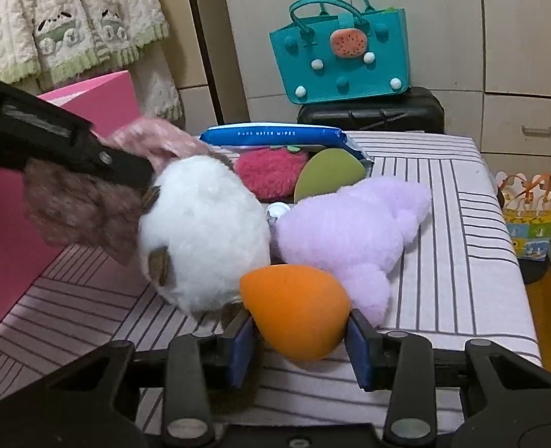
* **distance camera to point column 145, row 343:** 8 inches.
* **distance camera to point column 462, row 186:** 11 inches.
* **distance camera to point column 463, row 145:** 13 inches.
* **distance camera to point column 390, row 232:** 7 inches.
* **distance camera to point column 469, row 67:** 34 inches.
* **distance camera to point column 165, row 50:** 47 inches.
